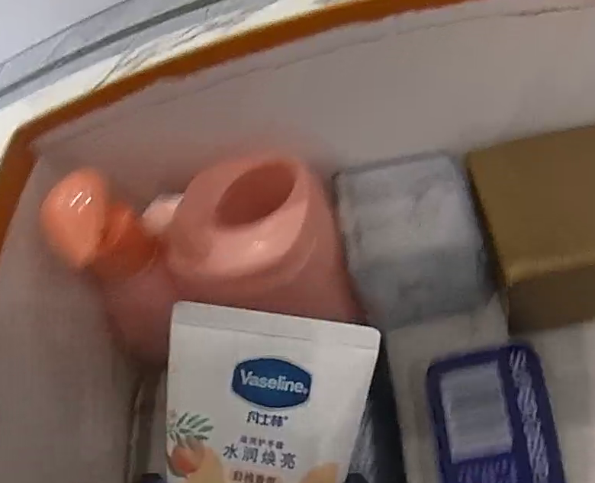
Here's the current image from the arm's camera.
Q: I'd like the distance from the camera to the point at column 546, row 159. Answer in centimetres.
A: It's about 19.2 centimetres away.
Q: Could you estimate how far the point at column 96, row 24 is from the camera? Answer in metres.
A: 1.575 metres from the camera.
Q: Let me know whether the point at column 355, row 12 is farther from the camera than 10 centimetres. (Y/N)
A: Y
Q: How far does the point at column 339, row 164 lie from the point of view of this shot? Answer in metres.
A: About 0.218 metres from the camera.
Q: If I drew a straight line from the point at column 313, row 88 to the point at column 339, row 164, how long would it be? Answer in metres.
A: 0.037 metres
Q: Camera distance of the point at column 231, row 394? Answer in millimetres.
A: Looks like 125 millimetres.
